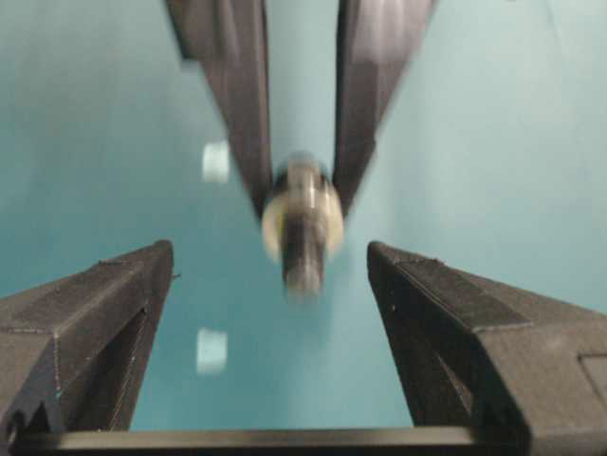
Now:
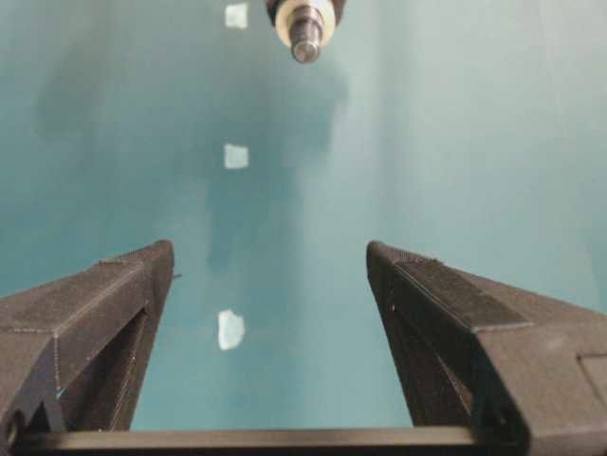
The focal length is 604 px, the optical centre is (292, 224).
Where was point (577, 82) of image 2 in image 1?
out of view
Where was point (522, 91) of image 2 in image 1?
[569, 251]
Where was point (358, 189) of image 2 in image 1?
[367, 394]
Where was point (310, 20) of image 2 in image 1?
[308, 234]
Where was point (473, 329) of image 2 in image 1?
on the gripper
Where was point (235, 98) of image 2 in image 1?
[211, 267]
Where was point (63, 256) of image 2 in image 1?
out of view
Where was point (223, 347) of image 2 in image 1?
out of view
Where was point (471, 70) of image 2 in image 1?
[506, 224]
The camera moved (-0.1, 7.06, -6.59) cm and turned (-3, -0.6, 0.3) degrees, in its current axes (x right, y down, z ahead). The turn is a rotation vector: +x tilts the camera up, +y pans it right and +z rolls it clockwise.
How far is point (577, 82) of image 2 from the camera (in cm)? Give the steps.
Match in image 1: out of view, so can't triangulate
Depth by eye: about 33.9 cm
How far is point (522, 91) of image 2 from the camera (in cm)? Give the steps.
Match in image 1: (569, 251)
Lens distortion: small
With the camera's turn undone = (569, 251) rotated by (3, 0.6, -0.3) degrees = (576, 218)
Parallax in y = 218 - 91 = 127 px
Pixels from centre = 218 - 224 = -6 px
Depth = (focal length * move down - pixels from centre * move ahead) / parallax = (604 * 7.06 - (-6) * (-6.59)) / 127 = (4264.24 - 39.54) / 127 = 4224.7 / 127 = 33.3 cm
